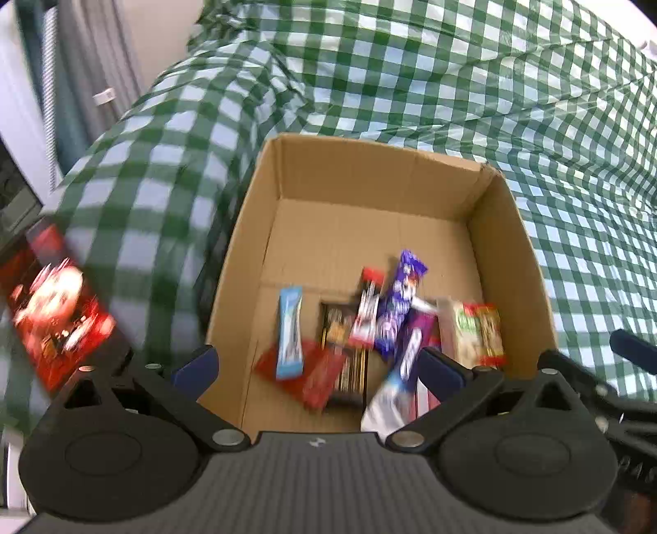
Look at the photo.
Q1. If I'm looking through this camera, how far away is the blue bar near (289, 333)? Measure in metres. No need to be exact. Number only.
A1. 0.28

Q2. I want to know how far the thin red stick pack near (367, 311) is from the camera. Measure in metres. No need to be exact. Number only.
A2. 0.30

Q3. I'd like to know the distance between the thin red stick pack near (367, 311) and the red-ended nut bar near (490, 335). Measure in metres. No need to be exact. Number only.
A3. 0.13

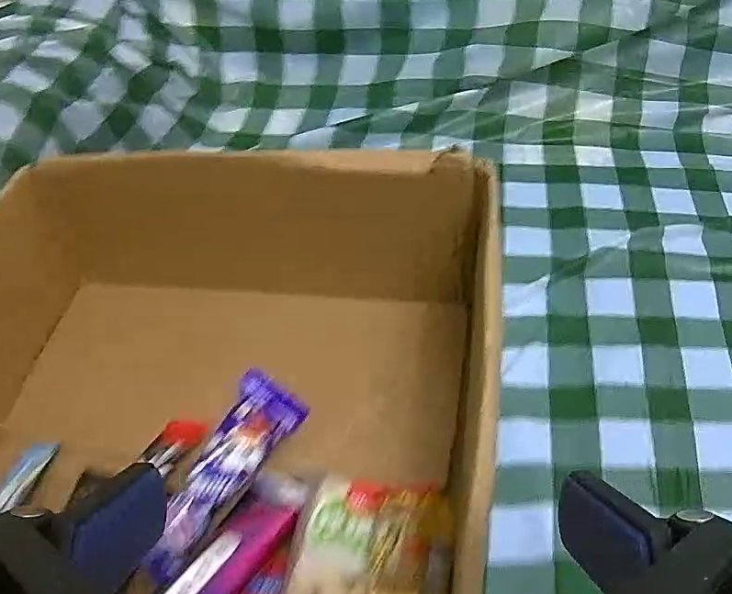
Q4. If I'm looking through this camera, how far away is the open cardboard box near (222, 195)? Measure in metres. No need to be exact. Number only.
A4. 0.38

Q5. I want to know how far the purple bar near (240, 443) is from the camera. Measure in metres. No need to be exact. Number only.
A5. 0.32

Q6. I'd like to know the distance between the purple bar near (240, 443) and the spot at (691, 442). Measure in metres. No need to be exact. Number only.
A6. 0.24

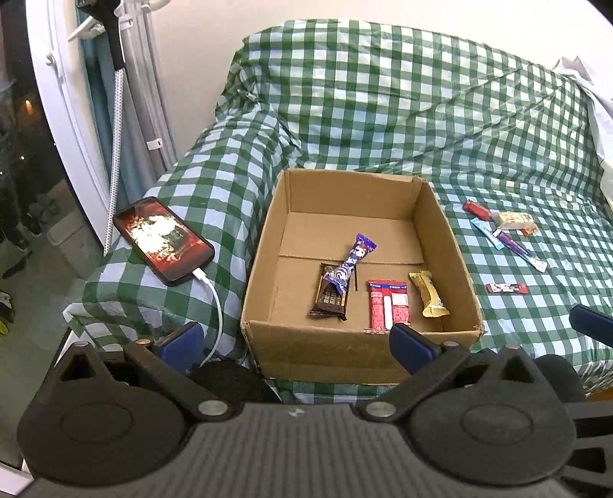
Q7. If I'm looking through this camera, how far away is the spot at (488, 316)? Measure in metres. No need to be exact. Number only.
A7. 0.41

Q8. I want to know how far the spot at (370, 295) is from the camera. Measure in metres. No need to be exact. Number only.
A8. 0.44

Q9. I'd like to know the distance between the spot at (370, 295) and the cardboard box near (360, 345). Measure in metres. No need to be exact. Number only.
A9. 0.15

